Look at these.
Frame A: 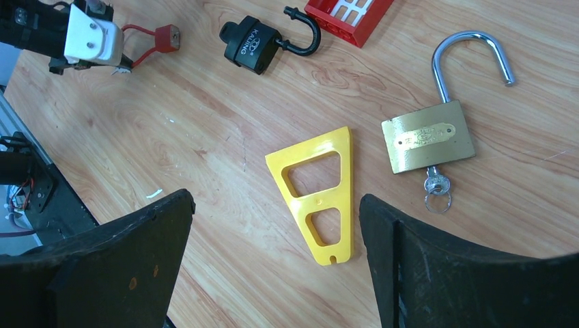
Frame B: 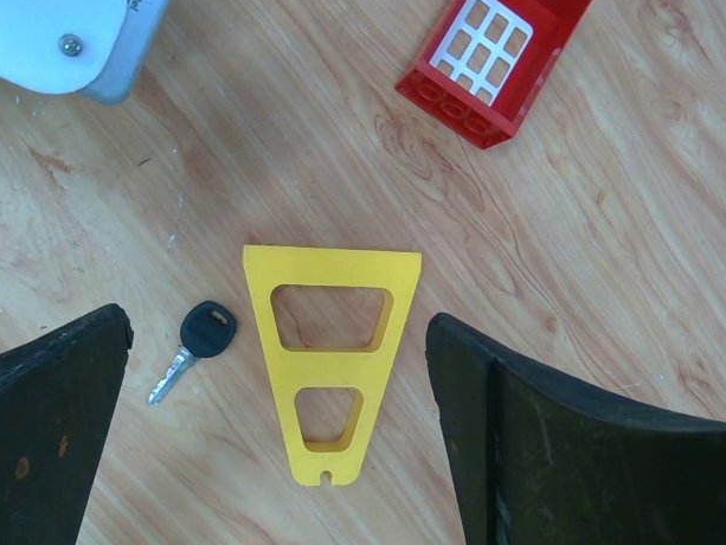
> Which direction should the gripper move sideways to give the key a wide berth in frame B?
right
